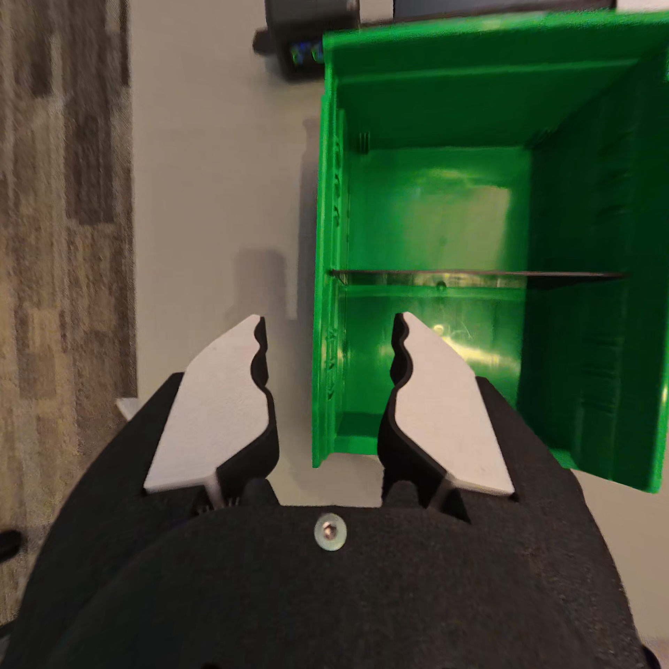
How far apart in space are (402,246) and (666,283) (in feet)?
0.585

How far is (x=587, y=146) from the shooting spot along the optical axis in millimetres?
217

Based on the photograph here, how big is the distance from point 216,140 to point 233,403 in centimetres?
31.5

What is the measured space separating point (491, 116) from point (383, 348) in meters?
0.214

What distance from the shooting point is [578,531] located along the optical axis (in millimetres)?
54

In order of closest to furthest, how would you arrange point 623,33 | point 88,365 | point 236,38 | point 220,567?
point 220,567 → point 623,33 → point 236,38 → point 88,365

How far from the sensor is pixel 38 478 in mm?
1164

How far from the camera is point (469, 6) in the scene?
260mm

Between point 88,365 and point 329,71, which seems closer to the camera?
point 329,71

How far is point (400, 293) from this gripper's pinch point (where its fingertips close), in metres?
0.153

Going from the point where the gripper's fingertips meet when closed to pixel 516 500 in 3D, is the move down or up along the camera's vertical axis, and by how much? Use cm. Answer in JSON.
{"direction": "down", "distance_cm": 4.3}

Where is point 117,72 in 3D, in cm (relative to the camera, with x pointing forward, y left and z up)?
(105.1, 81.3, 98.1)

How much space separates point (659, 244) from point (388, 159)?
211mm

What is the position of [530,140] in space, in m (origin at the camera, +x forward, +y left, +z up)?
(0.254, -0.177, 0.176)

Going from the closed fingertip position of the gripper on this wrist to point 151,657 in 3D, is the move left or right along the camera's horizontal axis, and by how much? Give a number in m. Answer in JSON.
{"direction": "left", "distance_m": 0.023}

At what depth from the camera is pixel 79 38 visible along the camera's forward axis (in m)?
1.061

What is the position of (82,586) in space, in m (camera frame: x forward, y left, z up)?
(0.045, 0.041, -0.041)

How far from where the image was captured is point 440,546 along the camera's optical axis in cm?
4.8

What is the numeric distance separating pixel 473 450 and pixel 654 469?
0.648 feet

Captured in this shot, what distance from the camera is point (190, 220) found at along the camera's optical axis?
0.962 feet

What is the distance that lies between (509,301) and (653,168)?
122 mm

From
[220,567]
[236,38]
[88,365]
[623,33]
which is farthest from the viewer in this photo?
[88,365]

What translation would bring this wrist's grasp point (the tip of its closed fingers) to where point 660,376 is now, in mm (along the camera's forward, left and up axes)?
(25, -197, -34)

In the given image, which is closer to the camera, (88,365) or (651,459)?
(651,459)

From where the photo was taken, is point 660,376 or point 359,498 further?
point 359,498

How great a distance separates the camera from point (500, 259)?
0.876 feet

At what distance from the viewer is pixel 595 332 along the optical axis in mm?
210
